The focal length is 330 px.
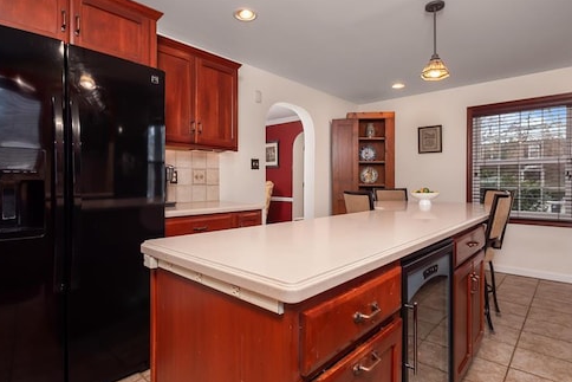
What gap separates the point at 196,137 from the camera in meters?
2.77

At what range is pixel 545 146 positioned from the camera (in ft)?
12.5

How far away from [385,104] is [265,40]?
2.64 m

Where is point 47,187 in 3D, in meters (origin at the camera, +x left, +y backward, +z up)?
(1.15, -1.59, 0.01)

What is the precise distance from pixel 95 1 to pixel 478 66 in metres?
3.61

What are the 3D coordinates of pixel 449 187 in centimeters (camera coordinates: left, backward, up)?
(-224, -447, 4)

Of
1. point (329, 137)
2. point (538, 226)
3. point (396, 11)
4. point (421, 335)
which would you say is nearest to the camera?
point (421, 335)

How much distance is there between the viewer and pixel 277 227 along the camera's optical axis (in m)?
1.44

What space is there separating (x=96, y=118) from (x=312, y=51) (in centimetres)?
219

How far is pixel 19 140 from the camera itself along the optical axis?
4.99 feet

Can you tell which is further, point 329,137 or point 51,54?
point 329,137

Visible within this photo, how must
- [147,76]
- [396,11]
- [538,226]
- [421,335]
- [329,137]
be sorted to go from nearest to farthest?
1. [421,335]
2. [147,76]
3. [396,11]
4. [538,226]
5. [329,137]

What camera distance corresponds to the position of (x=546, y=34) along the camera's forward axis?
286cm

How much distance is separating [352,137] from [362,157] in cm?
48

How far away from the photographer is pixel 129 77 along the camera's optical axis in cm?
190

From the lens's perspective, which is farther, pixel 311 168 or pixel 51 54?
pixel 311 168

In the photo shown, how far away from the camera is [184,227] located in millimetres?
2251

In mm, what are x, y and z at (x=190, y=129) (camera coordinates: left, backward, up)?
(784, -2727, 500)

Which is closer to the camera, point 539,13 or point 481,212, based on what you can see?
point 481,212

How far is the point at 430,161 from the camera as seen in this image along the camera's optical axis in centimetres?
463

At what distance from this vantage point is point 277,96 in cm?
395

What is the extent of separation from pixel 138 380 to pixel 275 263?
1.68m

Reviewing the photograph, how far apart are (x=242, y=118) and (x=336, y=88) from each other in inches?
62.8
